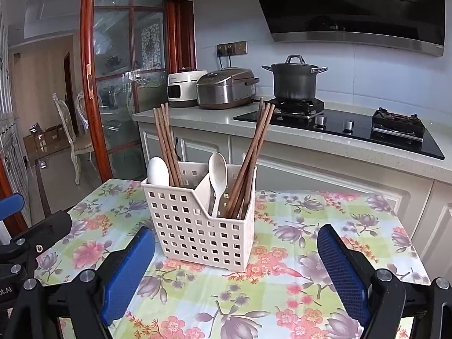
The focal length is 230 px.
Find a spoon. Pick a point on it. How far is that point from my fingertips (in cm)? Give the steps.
Where the fingertips would meet: at (238, 232), depth ≈ 12.9 cm
Spoon: at (218, 168), depth ≈ 34.5 cm
Forward = object depth − fingertip depth = 34.5 − 12.9 = 21.6 cm
Right of the fingertips ≈ -3.0 cm
Down from the fingertips ≈ -3.9 cm
Distance = √(forward² + right² + down²) = √(21.6² + (-3.0)² + (-3.9)²) = 22.2 cm
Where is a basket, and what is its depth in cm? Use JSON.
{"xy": [191, 236], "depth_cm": 31.6}
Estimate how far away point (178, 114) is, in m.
1.148
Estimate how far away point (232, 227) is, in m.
0.290
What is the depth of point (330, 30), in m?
0.869
